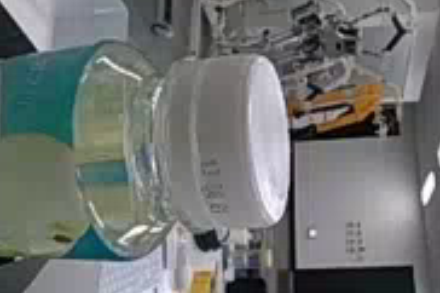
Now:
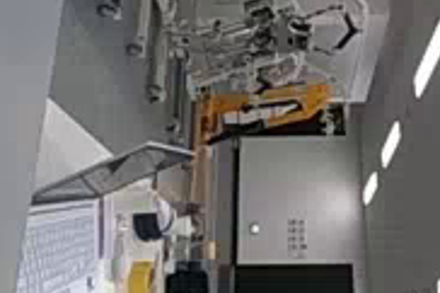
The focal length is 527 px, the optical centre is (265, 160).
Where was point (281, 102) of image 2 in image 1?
[333, 106]
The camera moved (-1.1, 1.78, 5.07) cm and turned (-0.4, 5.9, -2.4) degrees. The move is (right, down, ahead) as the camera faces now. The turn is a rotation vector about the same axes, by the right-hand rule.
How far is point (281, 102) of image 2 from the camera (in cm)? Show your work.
Same point in image 1: (333, 106)
Lens distortion: small
With the camera's turn undone = (333, 106) rotated by (0.4, -5.9, 2.4) degrees = (281, 104)
Parallax in y = 104 - 102 = 2 px, too small to triangulate
Estimated depth ≈ 526.3 cm
